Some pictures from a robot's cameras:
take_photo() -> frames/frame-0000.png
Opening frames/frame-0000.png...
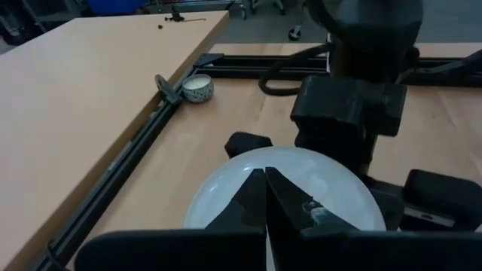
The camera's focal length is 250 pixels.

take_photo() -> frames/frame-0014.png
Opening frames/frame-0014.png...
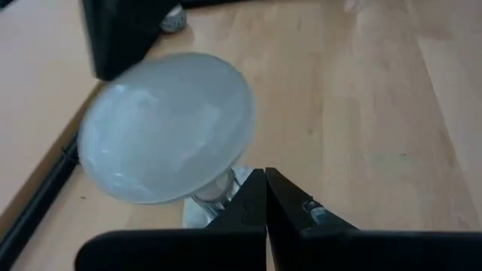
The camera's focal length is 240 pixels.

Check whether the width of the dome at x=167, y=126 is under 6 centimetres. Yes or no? no
